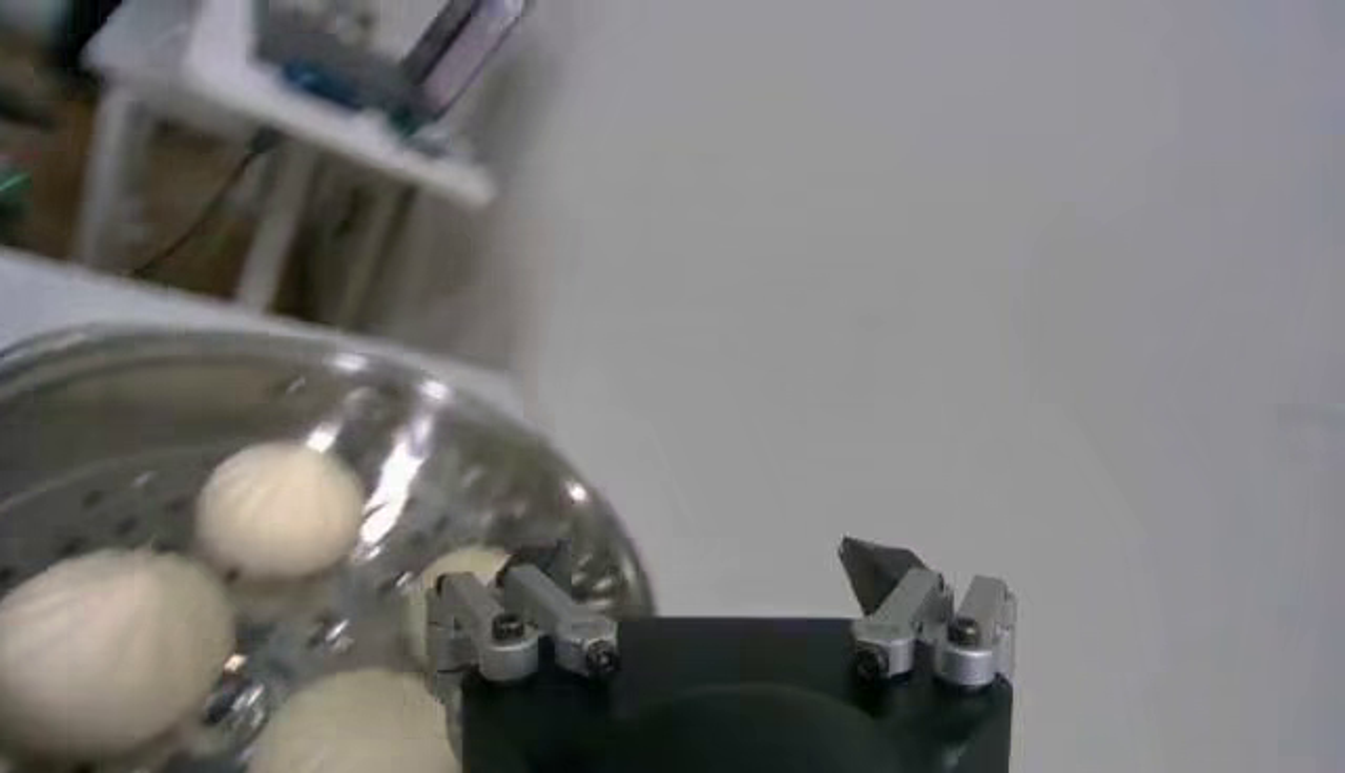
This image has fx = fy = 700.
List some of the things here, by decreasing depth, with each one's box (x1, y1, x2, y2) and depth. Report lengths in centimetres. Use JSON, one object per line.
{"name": "white steamed bun", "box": [404, 546, 509, 666], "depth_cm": 36.1}
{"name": "white steamed bun", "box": [195, 443, 364, 580], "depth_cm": 34.4}
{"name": "white steamed bun", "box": [248, 670, 460, 773], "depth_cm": 26.8}
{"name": "white steamed bun", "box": [0, 550, 235, 760], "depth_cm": 25.0}

